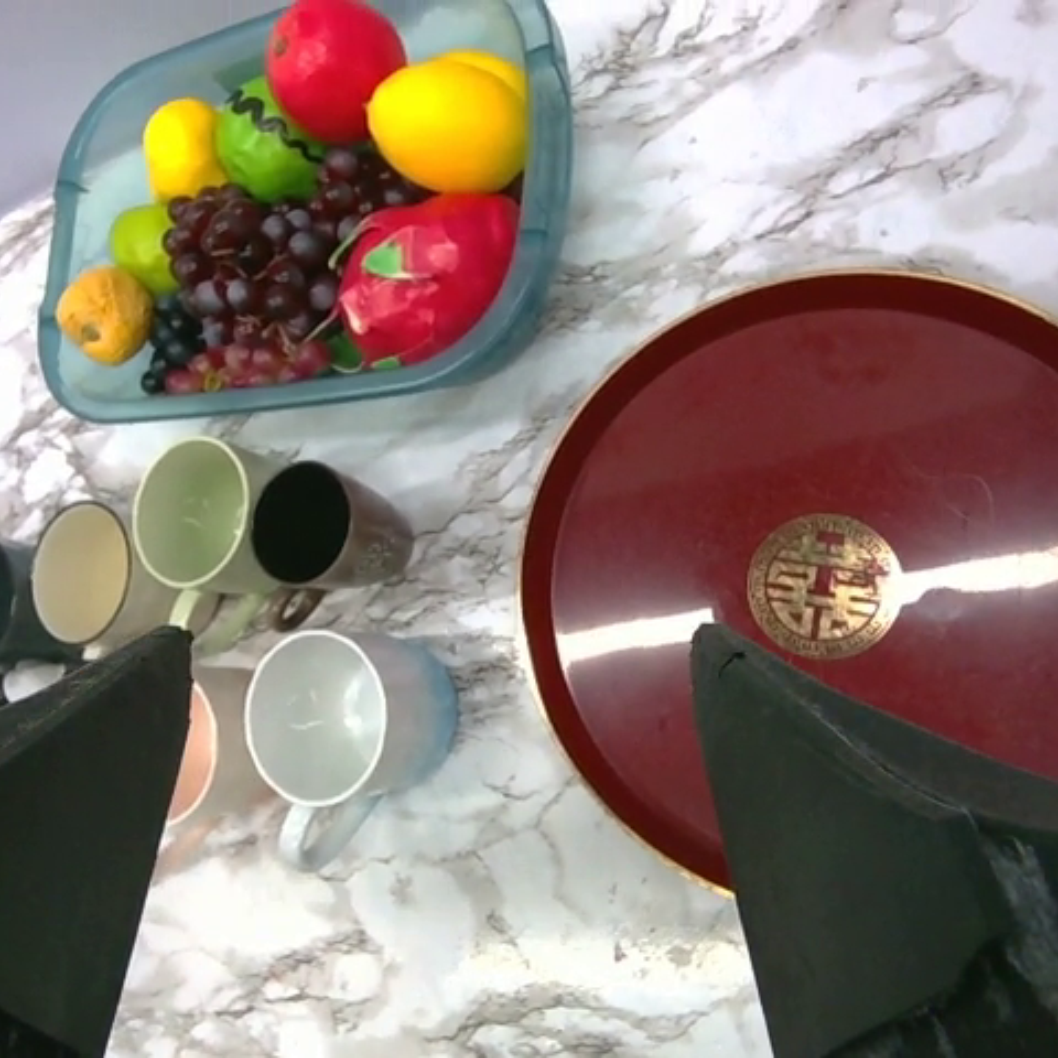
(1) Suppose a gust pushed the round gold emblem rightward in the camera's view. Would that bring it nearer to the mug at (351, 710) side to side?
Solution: no
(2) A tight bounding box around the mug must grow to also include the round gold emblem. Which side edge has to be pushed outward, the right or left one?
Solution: right
